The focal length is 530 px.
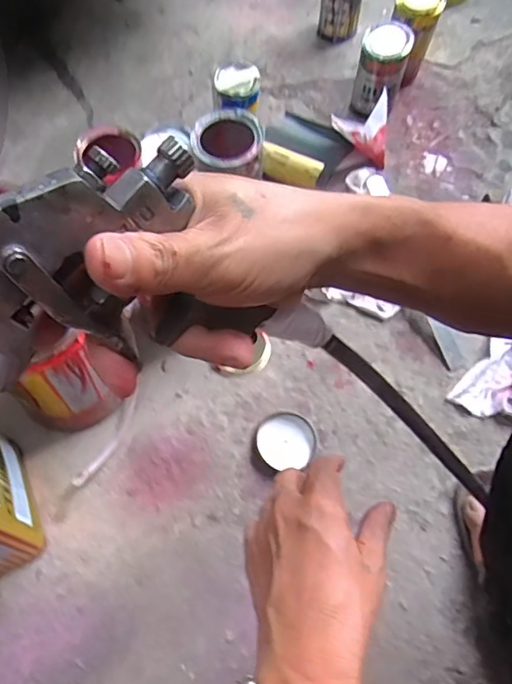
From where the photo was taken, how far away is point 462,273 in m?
0.31

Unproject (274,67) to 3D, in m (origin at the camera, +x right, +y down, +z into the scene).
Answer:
(0.028, -0.484, 0.952)

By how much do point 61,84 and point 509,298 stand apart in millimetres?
888

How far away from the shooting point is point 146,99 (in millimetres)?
924

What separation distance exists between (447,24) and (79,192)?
1.04 m

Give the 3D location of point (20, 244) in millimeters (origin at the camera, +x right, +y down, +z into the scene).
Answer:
(-84, -35, 180)

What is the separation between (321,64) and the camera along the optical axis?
0.95m

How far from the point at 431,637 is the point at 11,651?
0.48 meters

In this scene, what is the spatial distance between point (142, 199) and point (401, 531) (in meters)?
0.58

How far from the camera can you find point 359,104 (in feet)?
2.88

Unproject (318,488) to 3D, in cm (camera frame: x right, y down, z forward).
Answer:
(3.8, 9.3, 34.3)

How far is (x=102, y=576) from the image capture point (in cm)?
61.0

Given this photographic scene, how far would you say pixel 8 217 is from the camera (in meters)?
0.17

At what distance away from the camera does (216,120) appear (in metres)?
0.76

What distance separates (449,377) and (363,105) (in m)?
0.46

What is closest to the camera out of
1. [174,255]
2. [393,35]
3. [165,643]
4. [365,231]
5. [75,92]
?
[174,255]

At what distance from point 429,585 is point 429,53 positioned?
85.6cm

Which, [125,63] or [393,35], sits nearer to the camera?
[393,35]

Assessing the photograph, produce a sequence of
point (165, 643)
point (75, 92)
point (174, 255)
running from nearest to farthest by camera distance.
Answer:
point (174, 255) → point (165, 643) → point (75, 92)

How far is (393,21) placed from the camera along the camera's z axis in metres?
0.82

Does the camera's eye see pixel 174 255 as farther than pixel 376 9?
No

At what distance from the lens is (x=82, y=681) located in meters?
0.57

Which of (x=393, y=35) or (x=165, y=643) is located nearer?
(x=165, y=643)
